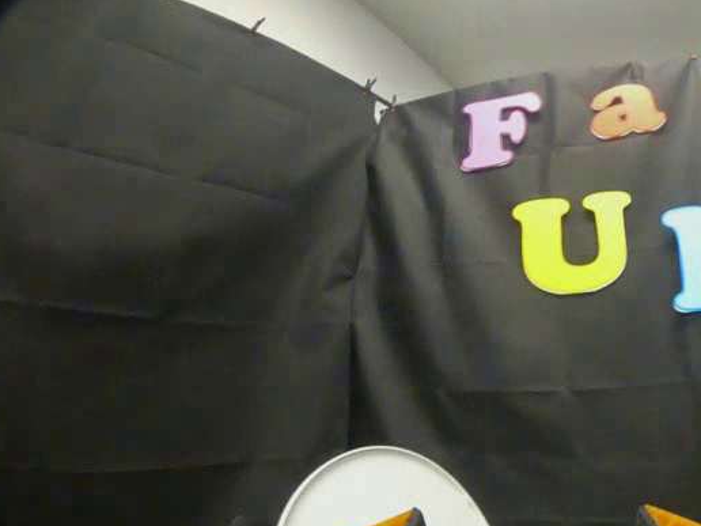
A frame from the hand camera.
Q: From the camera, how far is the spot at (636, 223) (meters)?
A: 0.922 m
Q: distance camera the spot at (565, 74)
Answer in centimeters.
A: 120.4 cm
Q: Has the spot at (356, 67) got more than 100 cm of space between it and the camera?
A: yep
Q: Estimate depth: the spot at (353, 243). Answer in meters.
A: 1.413 m
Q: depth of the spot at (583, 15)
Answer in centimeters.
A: 177.3 cm
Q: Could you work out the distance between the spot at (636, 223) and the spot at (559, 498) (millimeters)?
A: 820 mm
